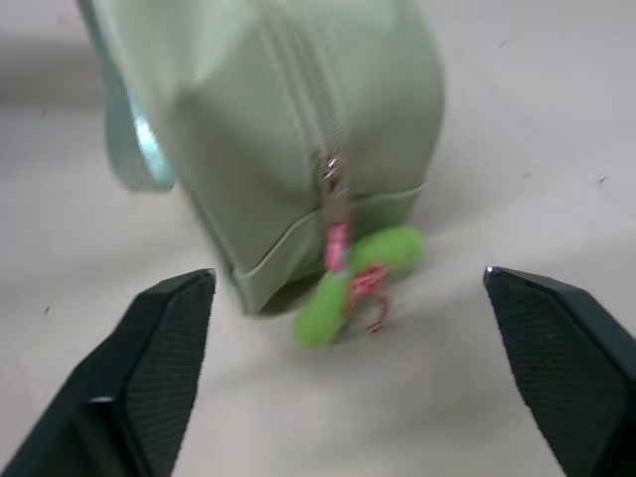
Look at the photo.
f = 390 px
(1) How far away from the viewer does the surface at <204, 187> sit? Measure in centimeters. A rough figure will do. Number only.
Solution: 13
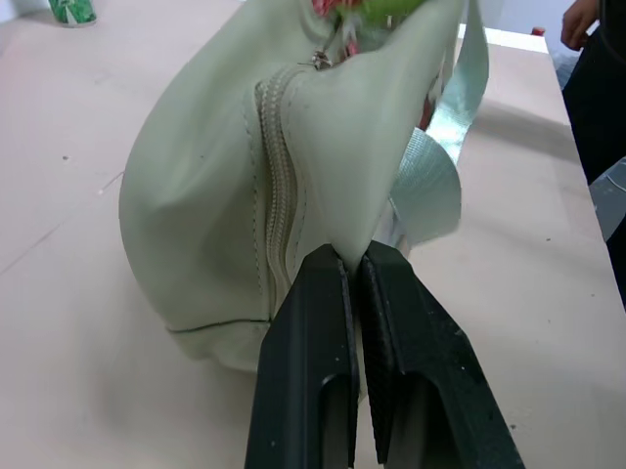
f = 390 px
(2) How far away from the viewer does the surface at <196, 280> sit? Measure in centimeters. A rough figure will do. Number only.
Solution: 13
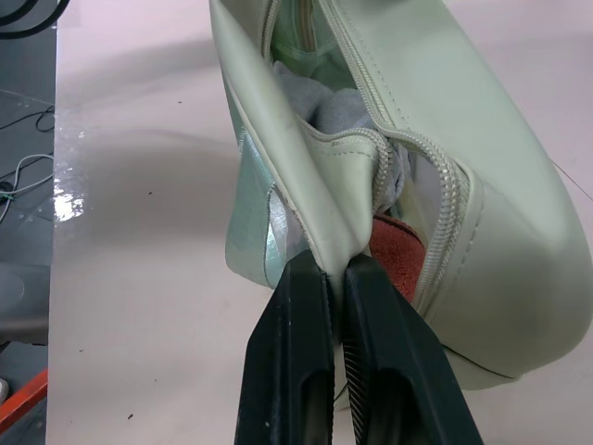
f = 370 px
(3) How far away from the viewer does the zipper at <408, 138> sit? Measure in centimeters. A rough figure will do. Number only.
Solution: 10
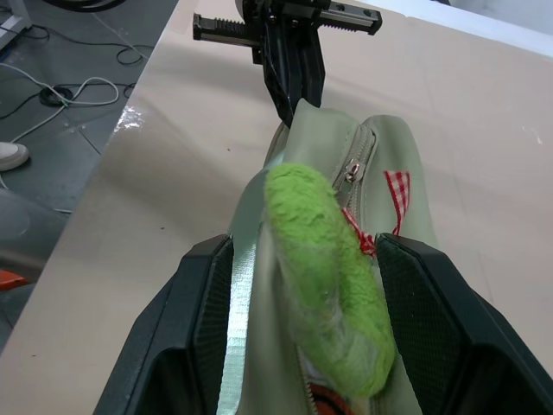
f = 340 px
(4) How far away from the viewer does the keychain at <304, 246> sit? Measure in centimeters. A rough figure will do. Number only.
Solution: 9
